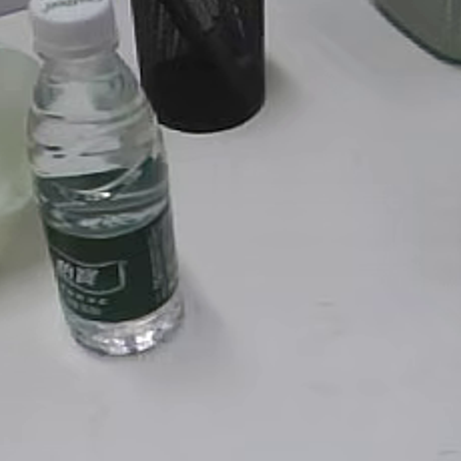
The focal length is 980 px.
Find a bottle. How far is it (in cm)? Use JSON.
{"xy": [95, 143], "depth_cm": 39.8}
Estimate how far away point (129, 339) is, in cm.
47.2
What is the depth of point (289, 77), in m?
0.642
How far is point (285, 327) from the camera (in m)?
0.491
